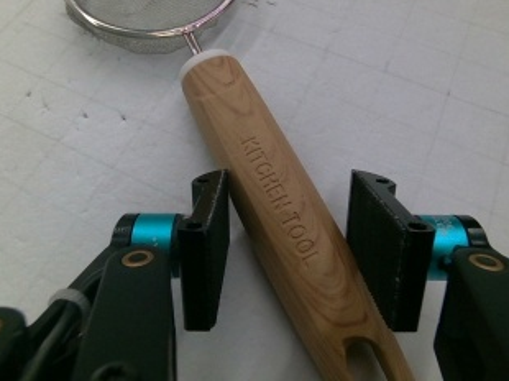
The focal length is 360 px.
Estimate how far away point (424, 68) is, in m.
0.139
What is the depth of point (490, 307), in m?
0.053
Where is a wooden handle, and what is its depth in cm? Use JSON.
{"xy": [302, 253], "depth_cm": 9.3}
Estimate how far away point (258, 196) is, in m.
0.098
